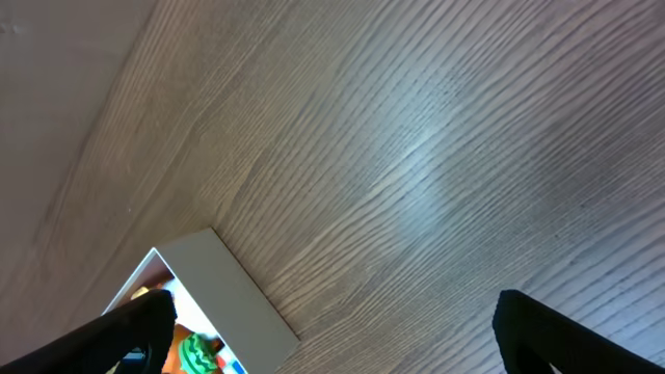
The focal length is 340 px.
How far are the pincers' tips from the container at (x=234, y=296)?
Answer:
13.4 in
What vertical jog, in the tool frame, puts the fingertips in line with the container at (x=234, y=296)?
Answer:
down 8.5 in
